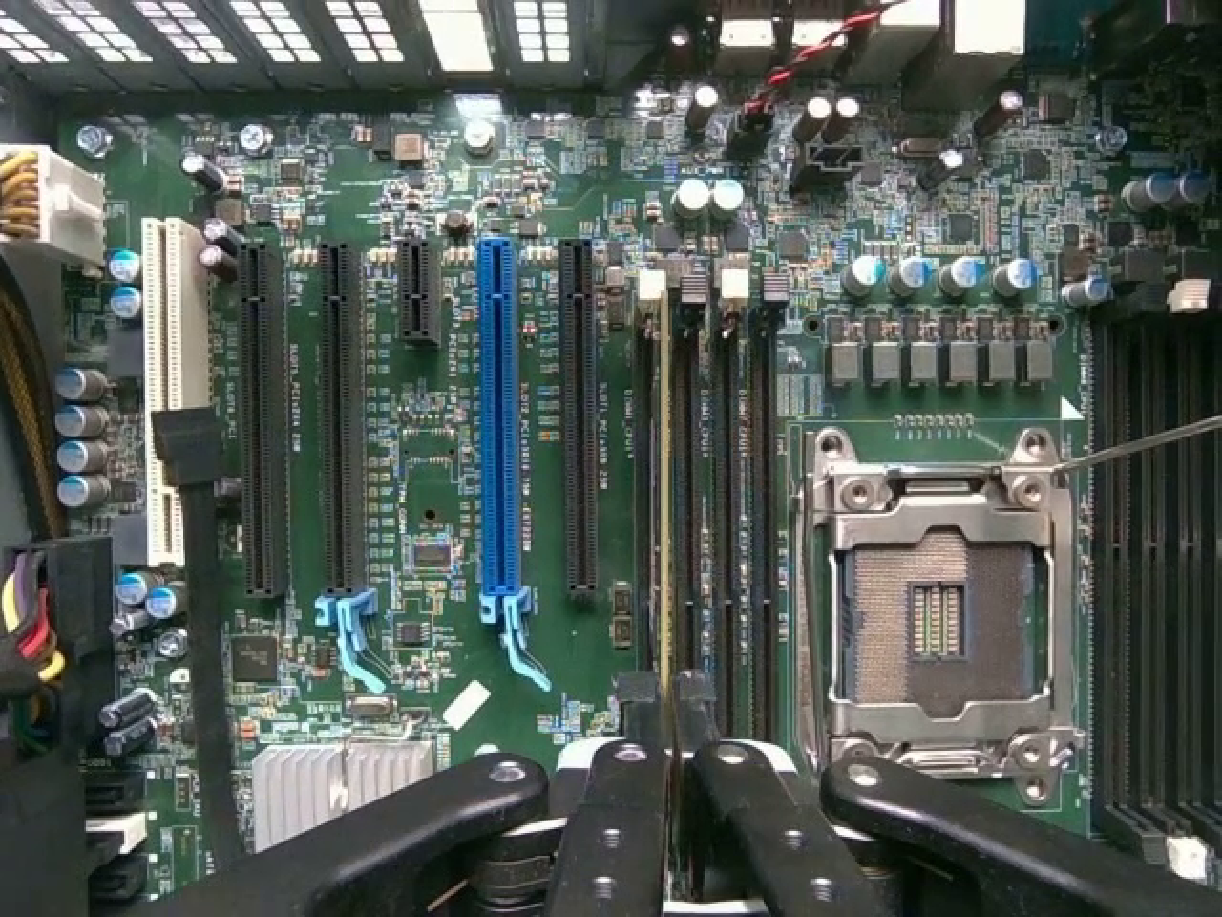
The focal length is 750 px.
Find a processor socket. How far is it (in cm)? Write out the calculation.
Location: (944, 600)
Opposite edges: (812, 621), (1072, 611)
Size in pixels = √((1072 − 812)² + (621 − 611)²) = 260 px
True size ≈ 7.2 cm
Depth = focal length × true size / size in pixels = 750 × 7.2 / 260 = 20.8 cm
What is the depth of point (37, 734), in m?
0.17
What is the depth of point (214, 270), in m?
0.19
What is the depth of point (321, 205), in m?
0.20
